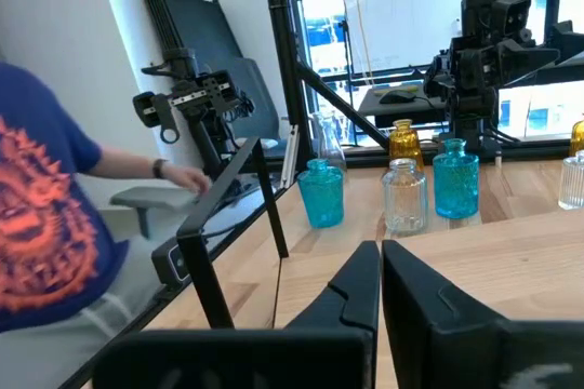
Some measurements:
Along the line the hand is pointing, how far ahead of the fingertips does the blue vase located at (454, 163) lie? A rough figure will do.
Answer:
Roughly 38 centimeters.
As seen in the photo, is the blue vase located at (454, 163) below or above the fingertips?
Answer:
Above.
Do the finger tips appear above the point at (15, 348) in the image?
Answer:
Yes.
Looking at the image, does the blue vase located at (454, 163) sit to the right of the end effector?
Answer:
Yes.
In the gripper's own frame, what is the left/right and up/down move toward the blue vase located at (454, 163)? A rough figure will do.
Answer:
Right: 14 centimeters / down: 8 centimeters.
